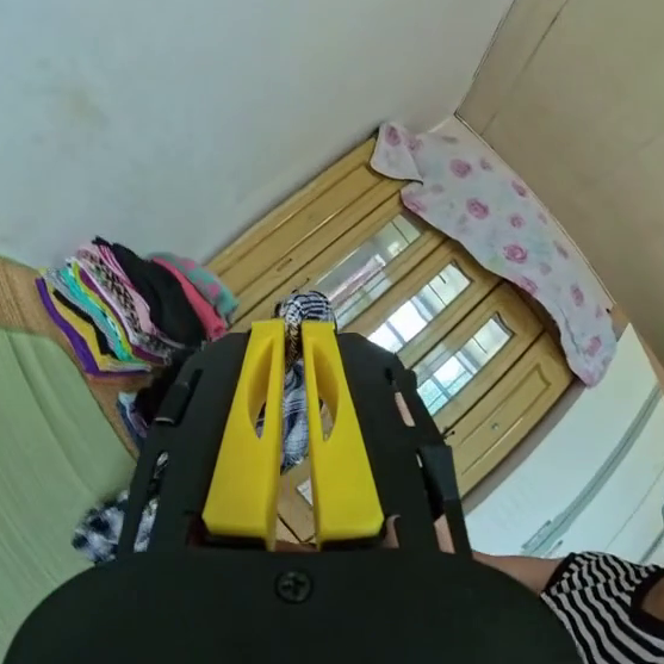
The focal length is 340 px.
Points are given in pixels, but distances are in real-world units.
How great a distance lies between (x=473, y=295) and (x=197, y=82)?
5.072 ft

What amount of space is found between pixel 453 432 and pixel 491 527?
0.623 metres

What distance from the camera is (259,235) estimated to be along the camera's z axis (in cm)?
160.0

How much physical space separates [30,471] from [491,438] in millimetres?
1816

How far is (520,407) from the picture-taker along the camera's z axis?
1.636 metres

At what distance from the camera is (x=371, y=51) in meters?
1.062

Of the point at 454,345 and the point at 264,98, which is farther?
the point at 454,345

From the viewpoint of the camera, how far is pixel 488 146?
195.0 centimetres

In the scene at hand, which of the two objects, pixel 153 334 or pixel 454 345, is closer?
pixel 153 334

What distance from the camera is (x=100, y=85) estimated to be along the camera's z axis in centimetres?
52.4

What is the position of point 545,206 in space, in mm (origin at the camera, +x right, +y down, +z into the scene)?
(1428, -814, 1906)

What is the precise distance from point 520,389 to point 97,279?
76.14 inches

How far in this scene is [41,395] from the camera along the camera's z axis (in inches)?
21.22

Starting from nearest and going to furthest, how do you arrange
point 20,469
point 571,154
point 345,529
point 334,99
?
point 345,529 → point 20,469 → point 334,99 → point 571,154

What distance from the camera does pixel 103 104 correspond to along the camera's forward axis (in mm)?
572

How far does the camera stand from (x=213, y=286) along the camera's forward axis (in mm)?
1262

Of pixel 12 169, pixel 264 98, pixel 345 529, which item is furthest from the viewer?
pixel 264 98

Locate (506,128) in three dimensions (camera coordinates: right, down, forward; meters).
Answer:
(1.136, -1.277, 1.765)

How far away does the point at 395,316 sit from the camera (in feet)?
5.357

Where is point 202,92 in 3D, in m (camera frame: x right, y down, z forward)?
(-0.353, -0.687, 0.768)

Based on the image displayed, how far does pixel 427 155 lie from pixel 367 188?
1.499ft

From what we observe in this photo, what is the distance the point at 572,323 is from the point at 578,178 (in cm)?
86.4

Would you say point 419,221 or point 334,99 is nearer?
point 334,99
